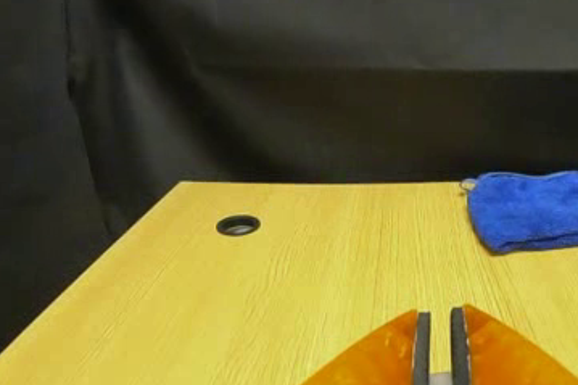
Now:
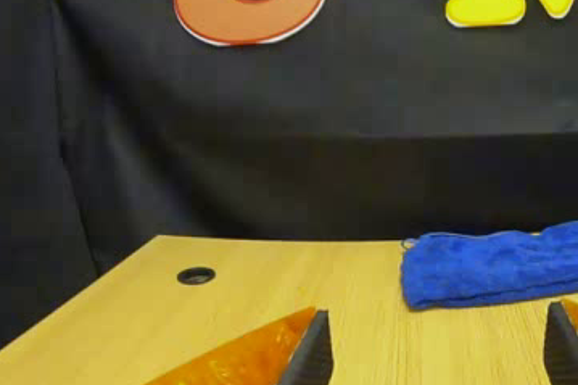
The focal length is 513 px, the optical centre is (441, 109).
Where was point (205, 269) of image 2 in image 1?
[246, 218]
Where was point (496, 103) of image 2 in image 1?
[563, 40]
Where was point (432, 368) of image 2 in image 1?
[538, 313]
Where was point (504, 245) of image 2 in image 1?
[572, 185]
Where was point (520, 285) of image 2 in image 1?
out of view
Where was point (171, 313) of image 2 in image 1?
[221, 271]
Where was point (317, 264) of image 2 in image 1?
[371, 209]
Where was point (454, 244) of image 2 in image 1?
[520, 183]
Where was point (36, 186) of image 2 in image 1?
[41, 130]
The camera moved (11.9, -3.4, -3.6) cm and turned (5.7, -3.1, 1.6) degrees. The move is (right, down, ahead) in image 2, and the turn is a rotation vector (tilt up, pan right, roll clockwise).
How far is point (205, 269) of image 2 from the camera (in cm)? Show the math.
In image 1: (246, 218)
Lens distortion: too large to triangulate
Estimated depth ≈ 61.7 cm
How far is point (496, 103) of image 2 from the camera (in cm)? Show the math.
In image 1: (563, 40)
Lens distortion: too large to triangulate
Estimated depth ≈ 69.3 cm
